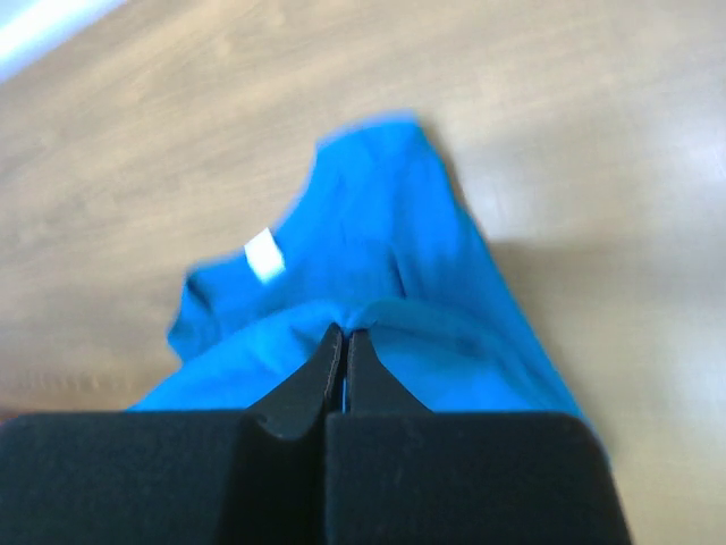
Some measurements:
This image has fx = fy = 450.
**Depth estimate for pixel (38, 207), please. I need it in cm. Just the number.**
43.8

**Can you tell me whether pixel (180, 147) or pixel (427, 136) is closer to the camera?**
pixel (427, 136)

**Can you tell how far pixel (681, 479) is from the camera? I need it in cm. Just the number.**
21.0

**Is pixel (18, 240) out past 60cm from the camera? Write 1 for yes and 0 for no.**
0

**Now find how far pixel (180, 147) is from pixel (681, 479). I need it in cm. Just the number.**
36.5

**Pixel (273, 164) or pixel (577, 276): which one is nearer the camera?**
pixel (577, 276)

